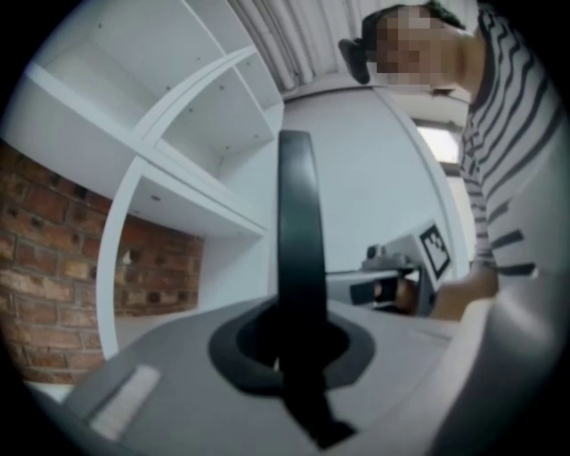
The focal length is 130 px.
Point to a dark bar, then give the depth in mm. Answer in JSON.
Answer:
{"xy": [299, 231], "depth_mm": 67}

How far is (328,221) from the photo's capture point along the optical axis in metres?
0.60

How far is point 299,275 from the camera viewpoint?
62 mm

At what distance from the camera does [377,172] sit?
595mm

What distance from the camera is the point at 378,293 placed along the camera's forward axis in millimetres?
104

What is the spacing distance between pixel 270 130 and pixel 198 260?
20.51 inches

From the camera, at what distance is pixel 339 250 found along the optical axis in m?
0.55

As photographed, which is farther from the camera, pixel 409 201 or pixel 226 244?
pixel 409 201

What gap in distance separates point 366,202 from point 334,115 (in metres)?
0.79

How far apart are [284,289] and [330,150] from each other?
2.868 ft

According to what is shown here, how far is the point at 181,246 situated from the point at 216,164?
12.90 inches

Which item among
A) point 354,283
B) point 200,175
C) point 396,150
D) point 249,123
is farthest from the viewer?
point 396,150

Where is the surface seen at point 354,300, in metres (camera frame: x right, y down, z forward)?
(0.059, 0.063, 0.101)

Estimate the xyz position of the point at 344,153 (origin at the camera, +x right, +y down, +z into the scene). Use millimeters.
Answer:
(335, -433, 687)

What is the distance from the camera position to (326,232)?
0.59 metres

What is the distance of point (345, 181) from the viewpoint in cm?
63.6

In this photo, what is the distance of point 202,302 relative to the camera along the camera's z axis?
32.8 centimetres

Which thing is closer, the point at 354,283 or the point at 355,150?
the point at 354,283
